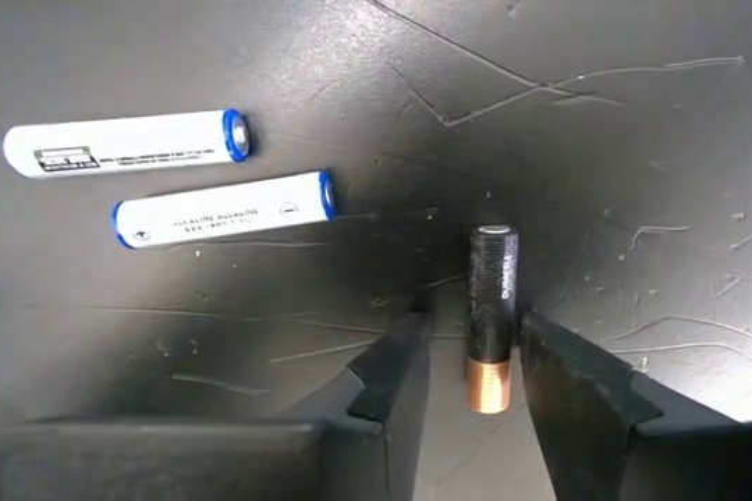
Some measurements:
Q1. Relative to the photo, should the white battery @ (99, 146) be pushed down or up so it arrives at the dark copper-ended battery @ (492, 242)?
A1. down

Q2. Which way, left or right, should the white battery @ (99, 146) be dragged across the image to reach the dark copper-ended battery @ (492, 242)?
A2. right

